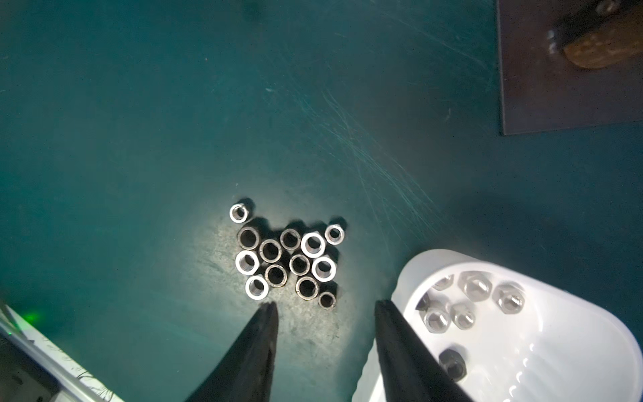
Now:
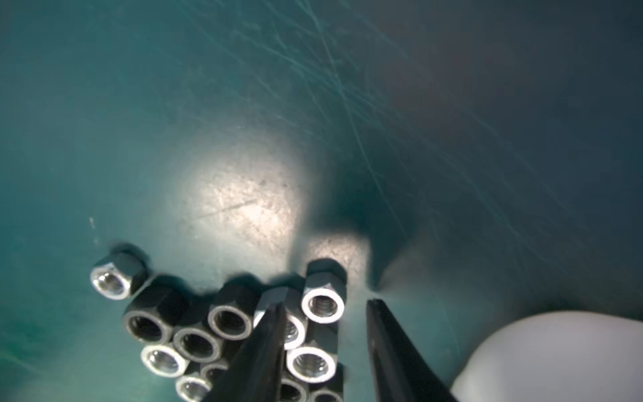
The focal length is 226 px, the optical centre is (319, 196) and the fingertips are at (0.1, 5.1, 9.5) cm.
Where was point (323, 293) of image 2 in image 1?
[336, 227]
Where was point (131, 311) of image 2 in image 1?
[244, 228]
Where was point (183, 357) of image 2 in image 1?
[259, 260]
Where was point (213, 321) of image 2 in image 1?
[283, 236]
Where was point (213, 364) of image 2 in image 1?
[275, 264]
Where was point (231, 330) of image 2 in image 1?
[289, 244]
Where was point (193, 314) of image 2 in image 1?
[270, 236]
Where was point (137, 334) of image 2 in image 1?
[241, 242]
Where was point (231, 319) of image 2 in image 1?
[290, 237]
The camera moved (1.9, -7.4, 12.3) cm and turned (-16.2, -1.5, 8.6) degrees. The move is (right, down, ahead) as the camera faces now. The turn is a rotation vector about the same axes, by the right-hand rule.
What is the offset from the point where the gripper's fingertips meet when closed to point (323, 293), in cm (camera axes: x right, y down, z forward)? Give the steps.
In image 1: (336, 227)
Lens distortion: small
Corrected for the turn = (336, 227) rotated by (16.2, 1.5, -8.6) degrees = (342, 160)
Disparity in y = 160 - 293 = -133 px
Pixels from centre = 160 - 196 = -36 px
Depth = (focal length * move down - pixels from centre * move ahead) / disparity = (226 * (-7.4) - (-36) * 12.3) / (-133) = (-1672.4 - (-442.8)) / (-133) = -1229.6 / (-133) = 9.2 cm
Right of the camera ~ 0.1 cm
Down from the camera ~ 3.7 cm
From the fingertips = (right, down, depth) - fingertips = (0.1, 3.7, 9.2) - (0.1, 5.1, 9.5) = (0.0, -1.4, -0.3) cm
Between the fingers? maybe
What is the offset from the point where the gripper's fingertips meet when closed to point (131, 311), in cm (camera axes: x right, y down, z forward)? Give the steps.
In image 1: (244, 228)
Lens distortion: small
Corrected for the turn = (244, 228) rotated by (16.2, 1.5, -8.6) degrees = (252, 174)
Disparity in y = 174 - 311 = -137 px
Pixels from centre = 174 - 196 = -22 px
Depth = (focal length * move down - pixels from centre * move ahead) / disparity = (226 * (-7.4) - (-22) * 12.3) / (-137) = (-1672.4 - (-270.6)) / (-137) = -1401.8 / (-137) = 10.2 cm
Right of the camera ~ -8.6 cm
Down from the camera ~ 4.9 cm
From the fingertips = (right, down, depth) - fingertips = (-8.6, 4.9, 10.2) - (0.1, 5.1, 9.5) = (-8.7, -0.2, 0.7) cm
Between the fingers? no
